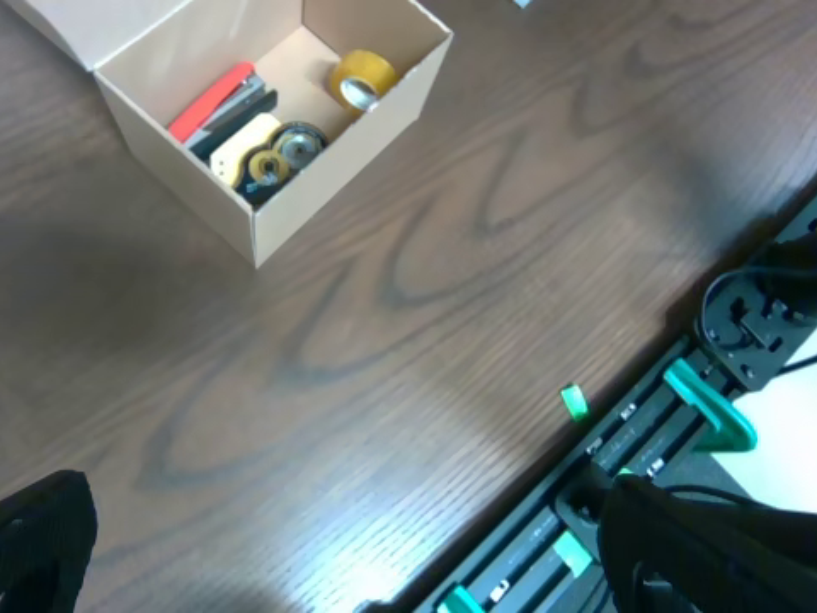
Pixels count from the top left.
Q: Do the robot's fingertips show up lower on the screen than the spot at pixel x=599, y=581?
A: No.
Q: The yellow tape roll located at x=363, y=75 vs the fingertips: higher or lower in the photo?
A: Higher.
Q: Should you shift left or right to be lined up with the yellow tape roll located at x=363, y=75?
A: Right.
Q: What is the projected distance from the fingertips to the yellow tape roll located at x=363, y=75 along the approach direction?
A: 37.4 centimetres.
